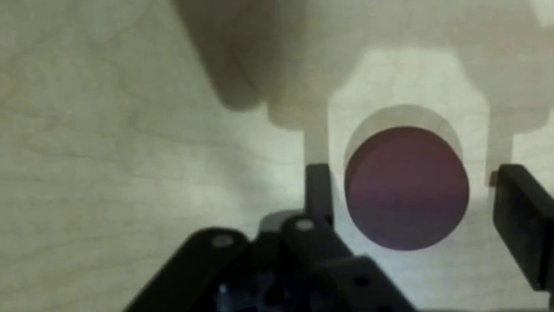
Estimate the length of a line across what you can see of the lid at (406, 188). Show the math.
Real span ~ 3.8 cm
Edges: (345, 188), (468, 188)
Span in the image = 468 - 345 = 123 px
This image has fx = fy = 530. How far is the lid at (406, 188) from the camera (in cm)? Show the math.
Distance = focal length * real span / span in the image = 530 * 3.8 / 123 = 16.4 cm
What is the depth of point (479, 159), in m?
0.178
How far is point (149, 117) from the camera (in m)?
0.173
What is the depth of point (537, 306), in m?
0.194
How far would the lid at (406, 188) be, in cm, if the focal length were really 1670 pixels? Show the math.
Distance = focal length * real span / span in the image = 1670 * 3.8 / 123 = 51.6 cm
